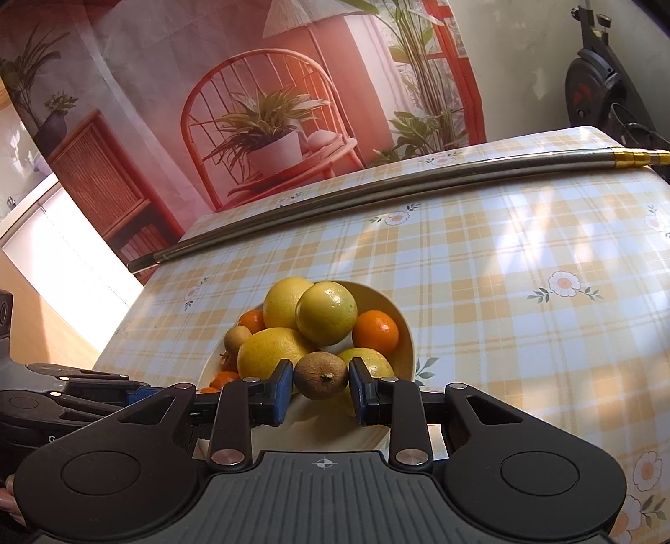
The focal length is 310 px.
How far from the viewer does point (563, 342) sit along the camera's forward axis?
187 millimetres

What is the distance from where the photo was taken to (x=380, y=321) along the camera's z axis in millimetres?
245

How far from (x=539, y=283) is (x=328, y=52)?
0.800 m

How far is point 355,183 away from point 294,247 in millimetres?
178

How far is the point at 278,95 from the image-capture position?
2.315ft

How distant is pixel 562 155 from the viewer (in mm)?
300

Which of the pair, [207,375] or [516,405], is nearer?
[516,405]

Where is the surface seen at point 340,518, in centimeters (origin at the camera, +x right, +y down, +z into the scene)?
(0.3, 3.7, 4.2)

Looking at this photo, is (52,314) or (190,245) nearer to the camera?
(190,245)

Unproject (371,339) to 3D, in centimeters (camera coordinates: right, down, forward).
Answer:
(4.0, 3.6, 23.9)

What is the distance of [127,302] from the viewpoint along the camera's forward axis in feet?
4.406

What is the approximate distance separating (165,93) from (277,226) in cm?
51.4

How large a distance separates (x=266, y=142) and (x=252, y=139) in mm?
38

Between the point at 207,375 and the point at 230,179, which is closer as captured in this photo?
the point at 207,375

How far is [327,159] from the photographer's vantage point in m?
0.852

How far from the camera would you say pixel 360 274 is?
1.148 feet

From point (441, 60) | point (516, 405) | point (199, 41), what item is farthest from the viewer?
point (441, 60)

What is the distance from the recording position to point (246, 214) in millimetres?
634

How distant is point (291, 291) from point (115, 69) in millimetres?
785

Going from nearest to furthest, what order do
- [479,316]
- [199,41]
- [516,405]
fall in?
[516,405] → [479,316] → [199,41]

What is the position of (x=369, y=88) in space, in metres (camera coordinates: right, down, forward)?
(0.142, -0.598, 0.766)

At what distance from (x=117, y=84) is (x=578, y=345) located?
3.227 ft

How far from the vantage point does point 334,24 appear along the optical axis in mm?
620
